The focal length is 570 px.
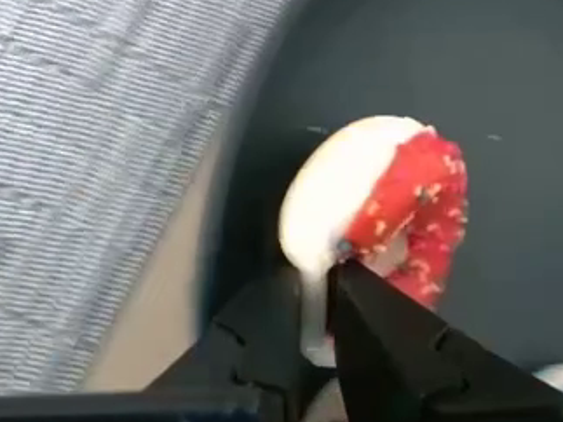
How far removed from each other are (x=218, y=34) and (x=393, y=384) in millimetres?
111

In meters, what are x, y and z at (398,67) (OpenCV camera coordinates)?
(0.032, -0.040, 0.154)

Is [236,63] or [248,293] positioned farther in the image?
[236,63]

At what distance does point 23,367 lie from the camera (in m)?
0.13

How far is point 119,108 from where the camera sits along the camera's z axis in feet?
0.46

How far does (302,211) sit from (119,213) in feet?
0.18

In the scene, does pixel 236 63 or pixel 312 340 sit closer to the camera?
pixel 312 340

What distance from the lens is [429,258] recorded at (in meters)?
0.13

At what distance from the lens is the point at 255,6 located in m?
0.15

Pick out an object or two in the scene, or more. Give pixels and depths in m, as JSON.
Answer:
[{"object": "small red donut", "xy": [393, 211], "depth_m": 0.111}]

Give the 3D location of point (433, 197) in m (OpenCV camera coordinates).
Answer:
(0.032, -0.003, 0.120)

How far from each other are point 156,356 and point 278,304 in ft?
0.22

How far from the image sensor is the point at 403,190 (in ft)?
0.37

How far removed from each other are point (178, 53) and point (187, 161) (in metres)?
0.03

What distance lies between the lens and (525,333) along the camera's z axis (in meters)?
0.18

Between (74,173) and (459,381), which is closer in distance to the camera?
(459,381)

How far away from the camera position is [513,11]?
17.0 centimetres

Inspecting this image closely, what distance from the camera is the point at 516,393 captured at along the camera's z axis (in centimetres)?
6.1
